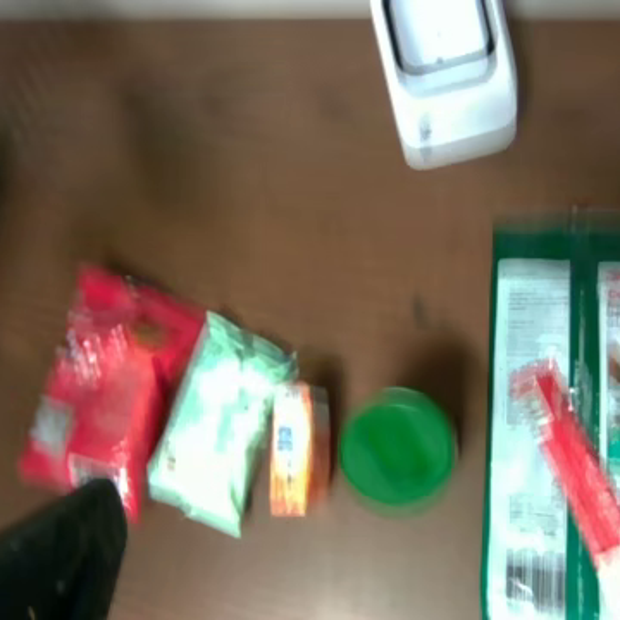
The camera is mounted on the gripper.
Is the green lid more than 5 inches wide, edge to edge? no
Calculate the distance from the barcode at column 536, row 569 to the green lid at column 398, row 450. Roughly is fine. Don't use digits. five inches
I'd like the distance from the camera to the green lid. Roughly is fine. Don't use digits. thirteen inches
